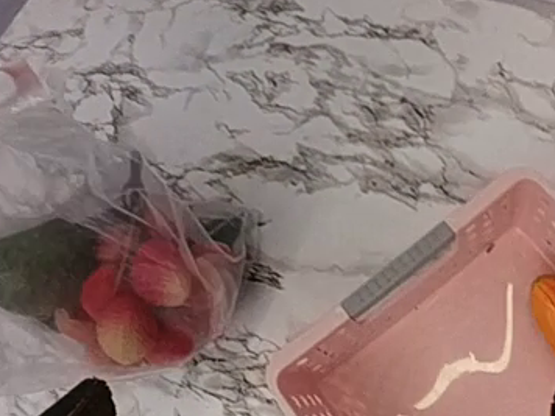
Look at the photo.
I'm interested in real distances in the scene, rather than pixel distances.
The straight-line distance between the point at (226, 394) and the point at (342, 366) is 9.4 centimetres.
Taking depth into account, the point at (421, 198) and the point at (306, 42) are 19.6 centimetres apart.
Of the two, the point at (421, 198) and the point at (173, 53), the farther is the point at (173, 53).
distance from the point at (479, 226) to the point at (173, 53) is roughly 37.0 centimetres
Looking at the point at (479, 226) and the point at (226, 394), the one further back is the point at (226, 394).
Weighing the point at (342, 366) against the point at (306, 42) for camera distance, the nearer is the point at (342, 366).
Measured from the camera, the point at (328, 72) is 47.7 centimetres away.
